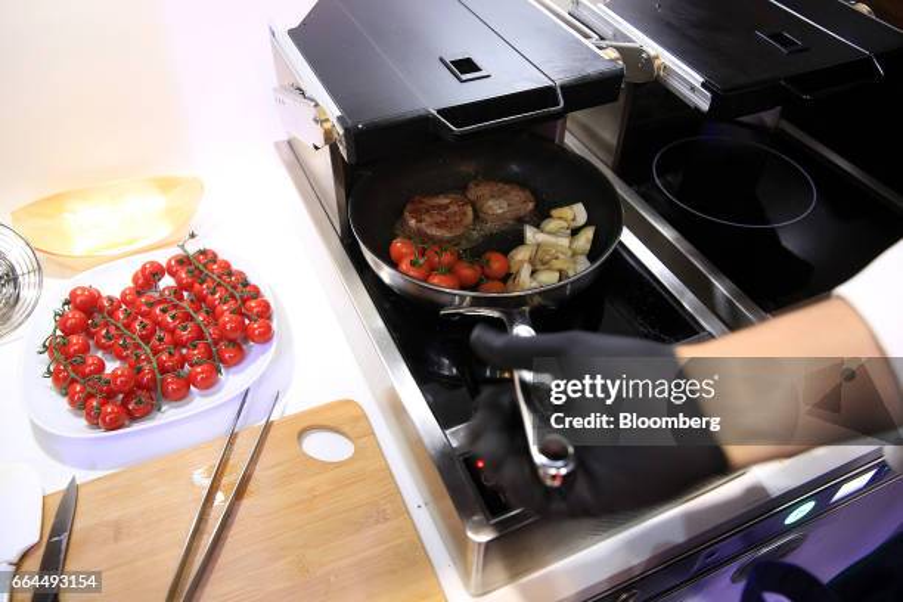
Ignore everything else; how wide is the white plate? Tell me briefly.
Maybe 0.251 m.

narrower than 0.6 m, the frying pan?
Yep.

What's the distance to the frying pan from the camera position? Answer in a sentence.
It's 1.101 m away.

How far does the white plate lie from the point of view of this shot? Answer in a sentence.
Its depth is about 0.961 m.

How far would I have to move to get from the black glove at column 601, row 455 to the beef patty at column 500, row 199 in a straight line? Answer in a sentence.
It comes to 0.398 m.

